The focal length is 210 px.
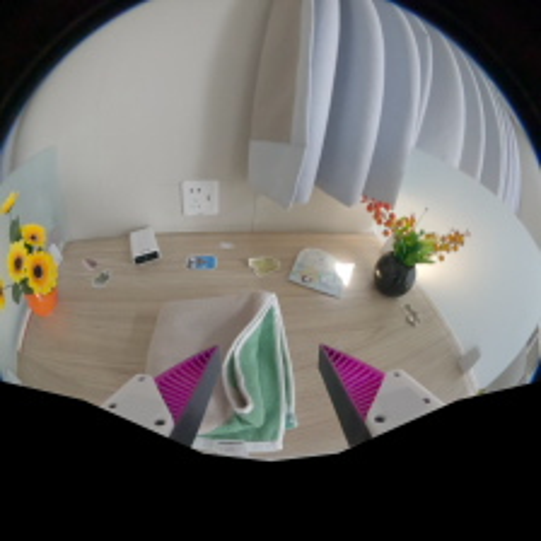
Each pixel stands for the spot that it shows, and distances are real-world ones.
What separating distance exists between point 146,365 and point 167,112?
477 millimetres

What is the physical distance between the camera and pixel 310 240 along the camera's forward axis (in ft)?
1.85

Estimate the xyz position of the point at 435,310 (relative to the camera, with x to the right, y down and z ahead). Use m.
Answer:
(0.420, 0.103, 0.405)

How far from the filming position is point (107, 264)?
378 mm

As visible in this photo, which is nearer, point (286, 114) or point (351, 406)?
point (351, 406)

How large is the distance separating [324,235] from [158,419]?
59.6cm

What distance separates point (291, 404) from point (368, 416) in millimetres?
196

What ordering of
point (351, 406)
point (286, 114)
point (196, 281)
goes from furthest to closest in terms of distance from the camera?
1. point (196, 281)
2. point (286, 114)
3. point (351, 406)

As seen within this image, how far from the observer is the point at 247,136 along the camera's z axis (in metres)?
0.39

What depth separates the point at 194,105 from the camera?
0.31m

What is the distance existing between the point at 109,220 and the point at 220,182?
322mm

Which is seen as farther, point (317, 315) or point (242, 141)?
point (242, 141)

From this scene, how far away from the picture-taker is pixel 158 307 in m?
0.33

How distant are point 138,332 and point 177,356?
101 mm

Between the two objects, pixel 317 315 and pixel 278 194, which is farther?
pixel 317 315

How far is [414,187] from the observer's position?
0.43 metres

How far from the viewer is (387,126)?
0.31 m

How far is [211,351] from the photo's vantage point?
0.14 meters

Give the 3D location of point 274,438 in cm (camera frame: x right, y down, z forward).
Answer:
(0.4, 19.1, 18.1)

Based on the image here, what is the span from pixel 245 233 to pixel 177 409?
0.50 metres

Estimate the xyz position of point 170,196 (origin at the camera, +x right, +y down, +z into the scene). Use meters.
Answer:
(-0.239, -0.174, 0.442)

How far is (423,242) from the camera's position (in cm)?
34.2

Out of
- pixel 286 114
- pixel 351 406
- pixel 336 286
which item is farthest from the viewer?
pixel 336 286
